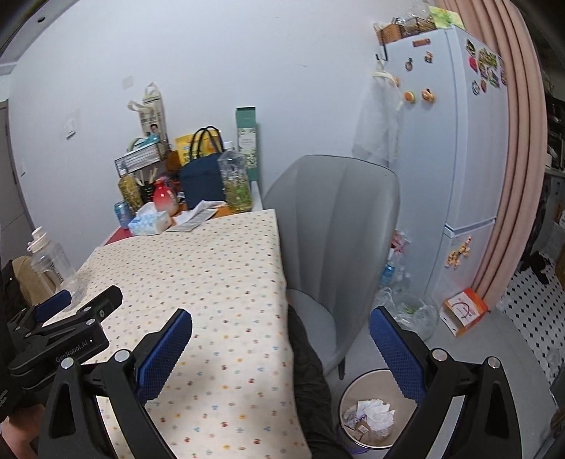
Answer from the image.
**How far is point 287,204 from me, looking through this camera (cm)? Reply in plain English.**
From the lens, point 287,204 is about 72.9 centimetres away.

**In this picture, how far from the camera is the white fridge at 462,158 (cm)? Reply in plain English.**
Measured from the camera, the white fridge at 462,158 is 61.3 centimetres away.

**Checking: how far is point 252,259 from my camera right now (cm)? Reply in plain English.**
Measured from the camera, point 252,259 is 48.8 centimetres away.

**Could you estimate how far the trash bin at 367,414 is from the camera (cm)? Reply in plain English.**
Looking through the camera, the trash bin at 367,414 is about 51.9 centimetres away.

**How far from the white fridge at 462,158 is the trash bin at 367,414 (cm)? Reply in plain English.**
The estimated distance from the white fridge at 462,158 to the trash bin at 367,414 is 97.4 centimetres.

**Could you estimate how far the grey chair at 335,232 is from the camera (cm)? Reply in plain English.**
Along the camera's viewing axis, the grey chair at 335,232 is 62.9 centimetres out.

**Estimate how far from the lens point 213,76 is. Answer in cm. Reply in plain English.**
Looking through the camera, point 213,76 is about 84.9 centimetres away.

